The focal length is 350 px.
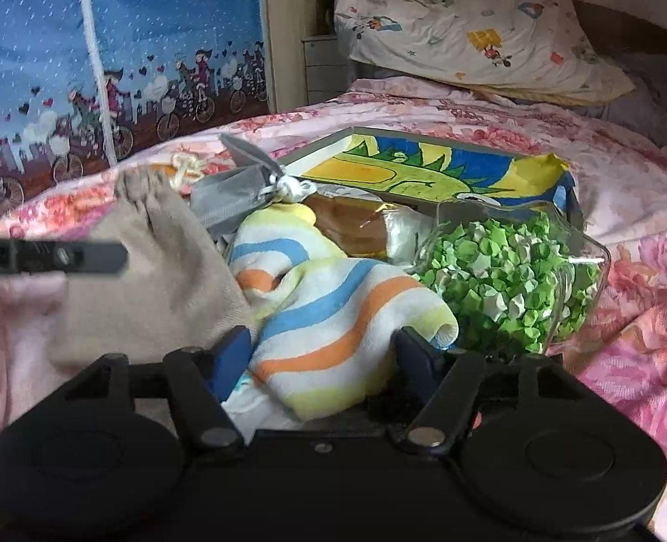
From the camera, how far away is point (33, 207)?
1.027ft

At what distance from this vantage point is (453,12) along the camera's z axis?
933mm

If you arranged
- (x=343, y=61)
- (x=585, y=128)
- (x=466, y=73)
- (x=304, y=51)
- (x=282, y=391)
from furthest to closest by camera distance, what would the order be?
(x=304, y=51)
(x=343, y=61)
(x=466, y=73)
(x=585, y=128)
(x=282, y=391)

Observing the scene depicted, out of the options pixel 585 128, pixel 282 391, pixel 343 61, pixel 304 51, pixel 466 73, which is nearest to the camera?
pixel 282 391

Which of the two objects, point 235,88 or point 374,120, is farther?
point 235,88

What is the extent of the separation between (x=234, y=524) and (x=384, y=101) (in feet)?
3.160

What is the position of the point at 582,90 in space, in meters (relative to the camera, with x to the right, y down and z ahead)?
(0.704, -0.507, 0.706)

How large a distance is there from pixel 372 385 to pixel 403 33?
1.181 metres

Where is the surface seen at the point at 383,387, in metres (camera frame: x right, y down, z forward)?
(0.020, 0.046, 0.134)

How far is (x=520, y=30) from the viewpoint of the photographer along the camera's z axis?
79.2 centimetres

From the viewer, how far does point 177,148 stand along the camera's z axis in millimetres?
499

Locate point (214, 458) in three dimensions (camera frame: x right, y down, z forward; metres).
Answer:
(-0.021, 0.032, 0.052)

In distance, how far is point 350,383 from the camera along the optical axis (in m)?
0.134

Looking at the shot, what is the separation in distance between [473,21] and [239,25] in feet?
2.951

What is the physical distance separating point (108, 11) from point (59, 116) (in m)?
0.364

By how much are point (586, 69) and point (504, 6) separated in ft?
1.330

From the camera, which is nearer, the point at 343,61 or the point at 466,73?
the point at 466,73

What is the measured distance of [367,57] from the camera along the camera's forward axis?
1012 mm

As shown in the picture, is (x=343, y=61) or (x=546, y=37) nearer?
(x=546, y=37)

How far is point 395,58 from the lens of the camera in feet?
3.151

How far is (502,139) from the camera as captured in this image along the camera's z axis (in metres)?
0.529

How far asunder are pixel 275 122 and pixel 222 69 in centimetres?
72.1

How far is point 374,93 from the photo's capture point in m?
0.963
